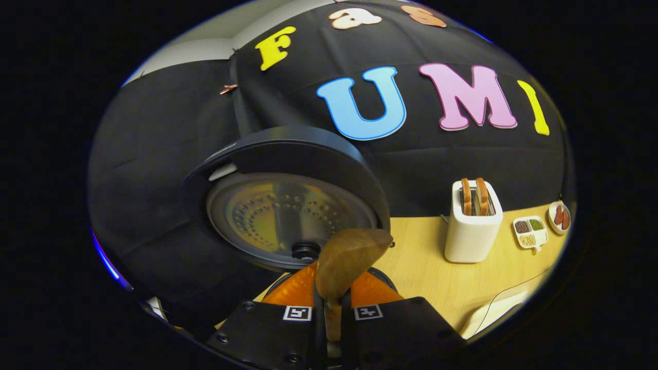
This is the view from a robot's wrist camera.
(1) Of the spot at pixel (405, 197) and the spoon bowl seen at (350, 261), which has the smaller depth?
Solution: spoon bowl seen at (350, 261)
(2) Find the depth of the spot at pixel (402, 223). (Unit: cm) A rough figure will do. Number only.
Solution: 56
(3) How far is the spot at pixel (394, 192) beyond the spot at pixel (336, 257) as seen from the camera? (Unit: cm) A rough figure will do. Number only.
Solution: 55
